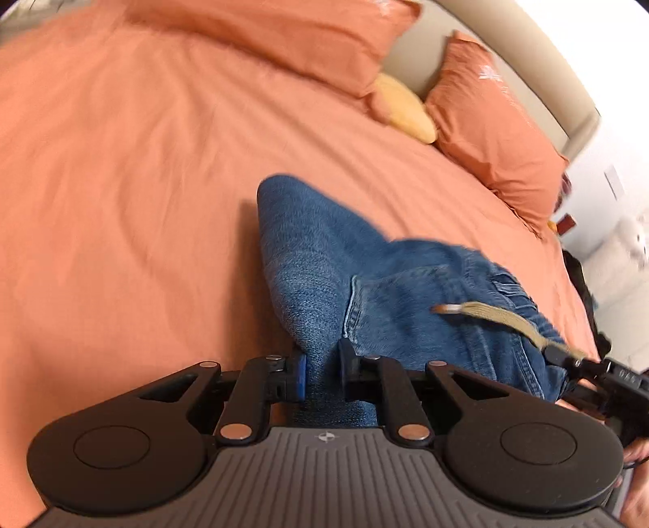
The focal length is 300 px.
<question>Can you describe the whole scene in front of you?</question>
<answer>My black gripper is at a piece of blue denim clothing on a bed covered in orange fabric. Orange pillows and a small yellow one lie near a beige headboard, with a white wall behind. Part of a second gripper and some fingers show at the right edge.</answer>
<question>Check whether the distance from the camera to the yellow cushion at column 405, row 109 is below 32 cm. (Y/N)</question>
<answer>N</answer>
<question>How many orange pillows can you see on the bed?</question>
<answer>I can see two orange pillows.</answer>
<question>Tell me how far it is between the bed at column 121, row 182 and the beige headboard at column 540, row 81.</question>
<answer>Roughly 134.5 cm in a straight line.</answer>
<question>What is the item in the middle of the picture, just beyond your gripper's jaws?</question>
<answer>It is a piece of blue denim clothing with a tan drawstring.</answer>
